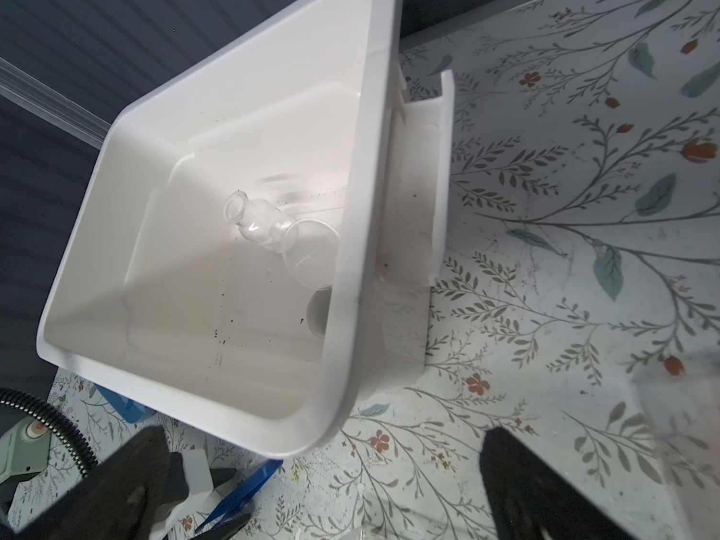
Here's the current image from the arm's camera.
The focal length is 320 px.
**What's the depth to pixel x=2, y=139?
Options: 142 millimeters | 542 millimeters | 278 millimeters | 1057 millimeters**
542 millimeters

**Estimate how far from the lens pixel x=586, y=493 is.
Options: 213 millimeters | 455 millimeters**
213 millimeters

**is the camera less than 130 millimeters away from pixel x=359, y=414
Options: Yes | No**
No

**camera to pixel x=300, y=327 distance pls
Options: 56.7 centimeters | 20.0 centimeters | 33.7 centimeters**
33.7 centimeters

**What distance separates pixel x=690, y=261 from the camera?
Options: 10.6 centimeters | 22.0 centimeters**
22.0 centimeters

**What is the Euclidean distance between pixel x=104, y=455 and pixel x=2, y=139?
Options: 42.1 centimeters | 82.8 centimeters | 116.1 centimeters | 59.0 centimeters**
59.0 centimeters

